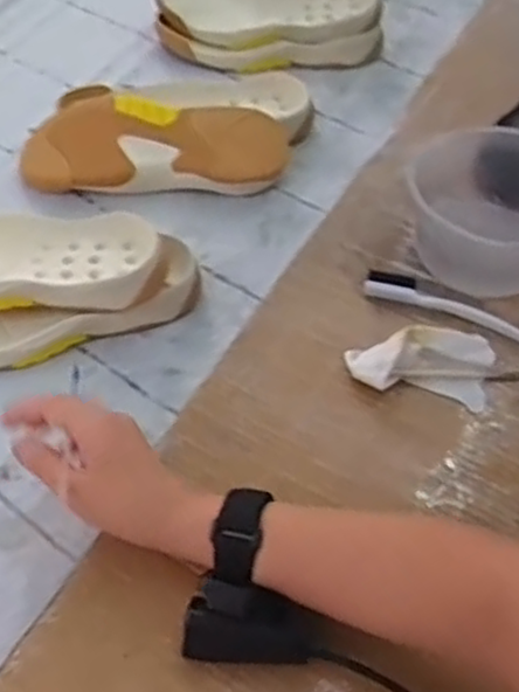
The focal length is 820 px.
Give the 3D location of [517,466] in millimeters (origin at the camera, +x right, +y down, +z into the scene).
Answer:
(170, 80, 562)

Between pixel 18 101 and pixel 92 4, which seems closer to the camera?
pixel 18 101

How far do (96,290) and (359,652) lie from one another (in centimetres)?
32.4

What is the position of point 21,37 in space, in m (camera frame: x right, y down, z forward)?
(-0.280, -0.363, 0.937)

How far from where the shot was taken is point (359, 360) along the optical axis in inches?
23.23

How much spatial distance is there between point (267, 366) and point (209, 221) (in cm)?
20.5

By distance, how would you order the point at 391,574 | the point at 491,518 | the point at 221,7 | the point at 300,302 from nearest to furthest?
the point at 391,574 → the point at 491,518 → the point at 300,302 → the point at 221,7

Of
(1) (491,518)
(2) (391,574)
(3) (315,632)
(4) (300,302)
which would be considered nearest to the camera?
(2) (391,574)

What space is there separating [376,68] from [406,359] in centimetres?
46.0

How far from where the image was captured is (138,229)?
649 mm

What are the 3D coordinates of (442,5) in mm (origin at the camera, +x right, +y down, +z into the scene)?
(222, -417, 1013)

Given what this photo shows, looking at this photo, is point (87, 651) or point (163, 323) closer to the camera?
point (87, 651)

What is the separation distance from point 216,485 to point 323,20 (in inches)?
23.66

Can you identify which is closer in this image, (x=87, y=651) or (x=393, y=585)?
(x=393, y=585)

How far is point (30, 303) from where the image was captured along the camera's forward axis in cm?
62.7

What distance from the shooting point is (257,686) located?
0.461 m

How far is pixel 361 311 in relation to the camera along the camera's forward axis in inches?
25.26

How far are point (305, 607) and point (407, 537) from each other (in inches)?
3.10

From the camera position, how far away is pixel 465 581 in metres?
0.393

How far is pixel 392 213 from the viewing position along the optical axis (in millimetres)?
716

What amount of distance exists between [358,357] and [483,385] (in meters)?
0.090

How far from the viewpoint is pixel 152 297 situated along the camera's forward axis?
65.4 centimetres

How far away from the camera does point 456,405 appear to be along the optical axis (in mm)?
589
